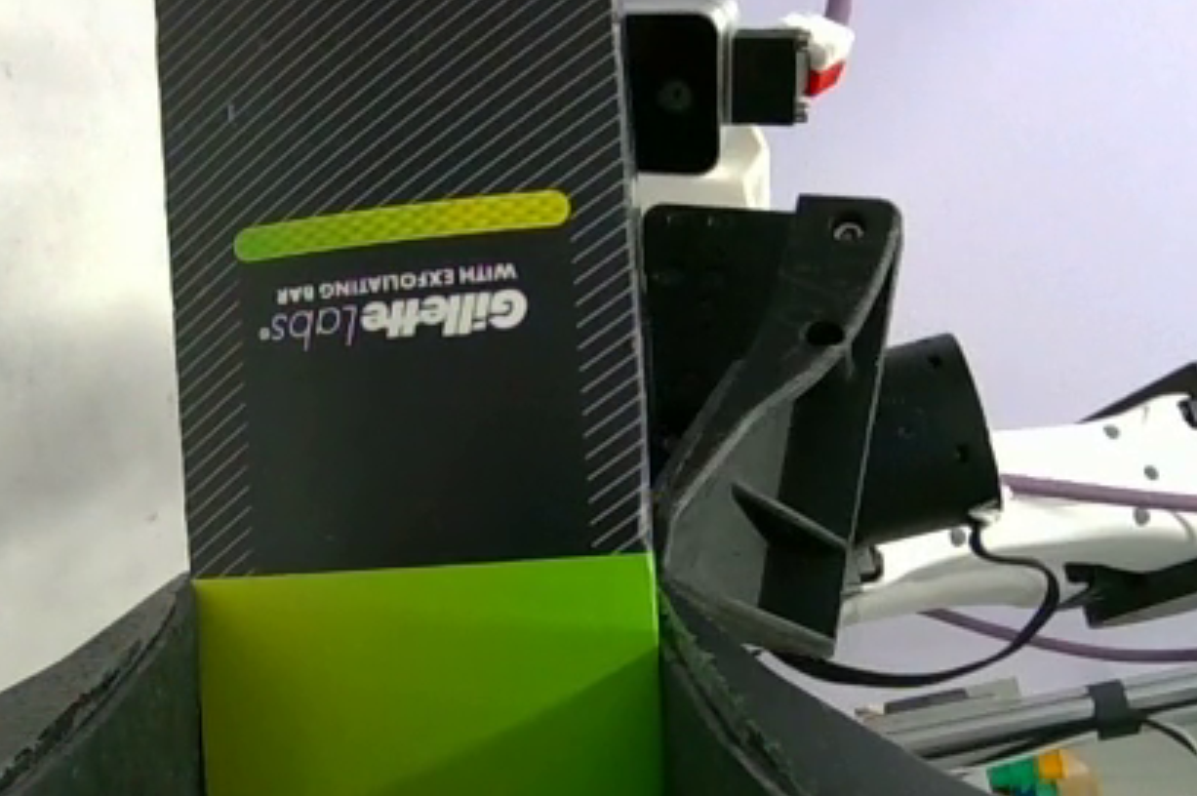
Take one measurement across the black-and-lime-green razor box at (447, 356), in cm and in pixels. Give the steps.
True size ≈ 5.2 cm
Endpoints: (180, 372), (639, 345)
Size in pixels = √((639 - 180)² + (372 - 345)²) = 460 px
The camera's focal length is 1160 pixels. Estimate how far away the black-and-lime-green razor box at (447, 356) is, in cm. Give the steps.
Depth = focal length × true size / size in pixels = 1160 × 5.2 / 460 = 13.1 cm
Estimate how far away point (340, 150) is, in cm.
12.8
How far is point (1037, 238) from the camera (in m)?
0.783
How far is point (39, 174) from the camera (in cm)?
40.4
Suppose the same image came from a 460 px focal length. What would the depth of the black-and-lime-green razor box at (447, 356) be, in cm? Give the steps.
Depth = focal length × true size / size in pixels = 460 × 5.2 / 460 = 5.2 cm
